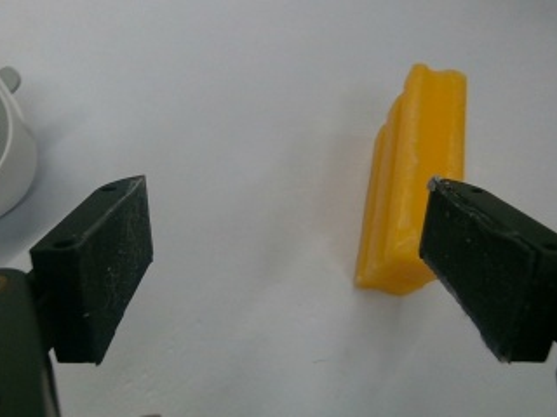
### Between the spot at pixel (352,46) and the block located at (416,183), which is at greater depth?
spot at pixel (352,46)

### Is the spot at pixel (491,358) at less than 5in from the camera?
no

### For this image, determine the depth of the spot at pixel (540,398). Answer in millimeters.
200

